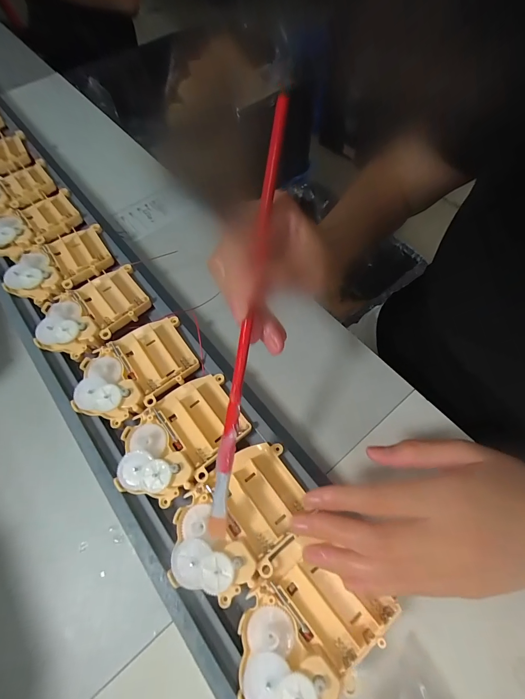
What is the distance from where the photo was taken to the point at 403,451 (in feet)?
0.688

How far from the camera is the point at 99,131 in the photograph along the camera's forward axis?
516 millimetres

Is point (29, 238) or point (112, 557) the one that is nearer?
point (112, 557)

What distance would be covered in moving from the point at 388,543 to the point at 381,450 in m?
0.057

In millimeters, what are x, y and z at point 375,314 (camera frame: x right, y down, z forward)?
(181, -57, 523)

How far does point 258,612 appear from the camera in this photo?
7.99 inches

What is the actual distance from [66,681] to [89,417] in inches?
6.87

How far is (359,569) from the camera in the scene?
17.9 centimetres

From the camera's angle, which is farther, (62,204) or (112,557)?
(62,204)

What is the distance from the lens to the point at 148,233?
0.404 m

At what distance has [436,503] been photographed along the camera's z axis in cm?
17.6

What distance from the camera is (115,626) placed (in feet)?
0.763

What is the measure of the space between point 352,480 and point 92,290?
0.298 m

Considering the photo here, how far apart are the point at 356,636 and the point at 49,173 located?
0.546 metres

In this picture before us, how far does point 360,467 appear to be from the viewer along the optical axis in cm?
27.4

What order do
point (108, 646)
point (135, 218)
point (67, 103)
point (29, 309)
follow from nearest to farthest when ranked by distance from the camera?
1. point (108, 646)
2. point (29, 309)
3. point (135, 218)
4. point (67, 103)

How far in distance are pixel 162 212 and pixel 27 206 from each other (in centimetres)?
15.1

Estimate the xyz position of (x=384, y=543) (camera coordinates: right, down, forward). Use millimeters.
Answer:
(65, 103, 173)

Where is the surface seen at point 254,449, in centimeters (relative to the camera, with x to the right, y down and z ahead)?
(-0.6, 7.7, 25.0)

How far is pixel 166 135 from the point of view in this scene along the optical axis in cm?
95.9

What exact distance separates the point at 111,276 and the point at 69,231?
0.093 m

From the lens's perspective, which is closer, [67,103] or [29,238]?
[29,238]

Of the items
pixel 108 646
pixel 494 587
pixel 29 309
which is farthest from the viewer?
pixel 29 309
